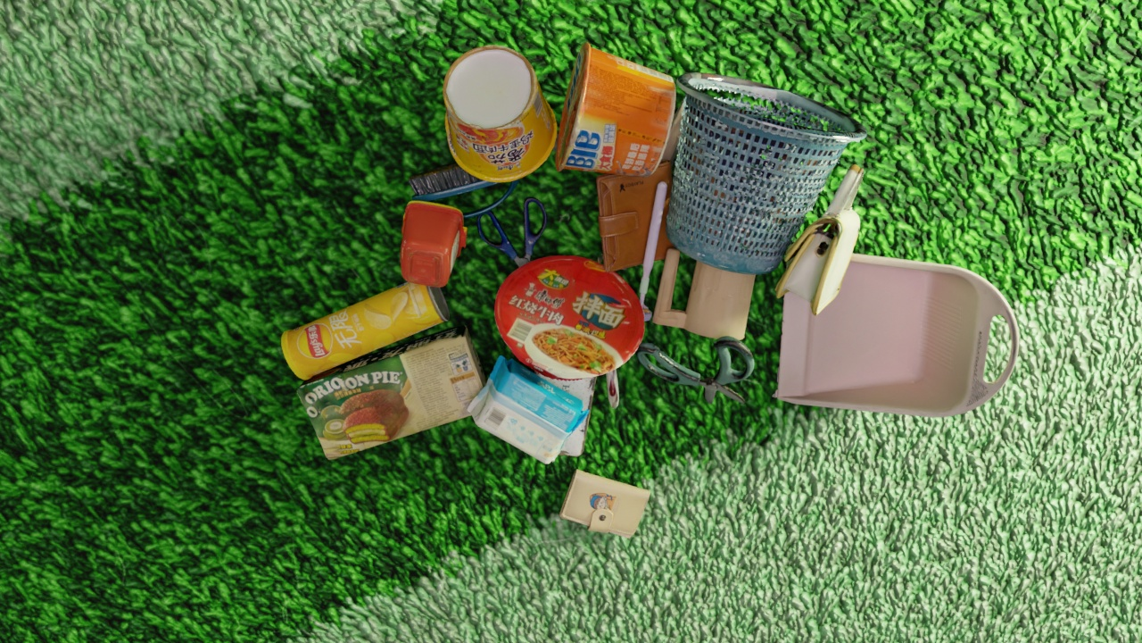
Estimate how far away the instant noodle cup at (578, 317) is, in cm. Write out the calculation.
Edge pixels: (494, 317), (643, 317)
Actual span across the line of sight ≈ 19.2 cm
Span in the image = 643 - 494 = 149 px
Focal length ≈ 820 px
Distance from the camera = focal length × actual span / span in the image = 820 × 19.2 / 149 = 105.7 cm
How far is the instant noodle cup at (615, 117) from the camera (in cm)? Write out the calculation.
Edge pixels: (590, 45), (559, 170)
Actual span across the line of sight ≈ 15.2 cm
Span in the image = √((590 - 559)² + (170 - 45)²) = 129 px
Distance from the camera = focal length × actual span / span in the image = 820 × 15.2 / 129 = 96.6 cm
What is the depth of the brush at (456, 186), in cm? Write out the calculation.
Edge pixels: (411, 177), (502, 202)
Actual span across the line of sight ≈ 12.1 cm
Span in the image = √((502 - 411)² + (202 - 177)²) = 94 px
Distance from the camera = focal length × actual span / span in the image = 820 × 12.1 / 94 = 105.6 cm
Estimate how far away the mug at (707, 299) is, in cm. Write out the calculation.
Edge pixels: (659, 284), (750, 307)
Actual span across the line of sight ≈ 12.4 cm
Span in the image = √((750 - 659)² + (307 - 284)²) = 94 px
Distance from the camera = focal length × actual span / span in the image = 820 × 12.4 / 94 = 108.2 cm
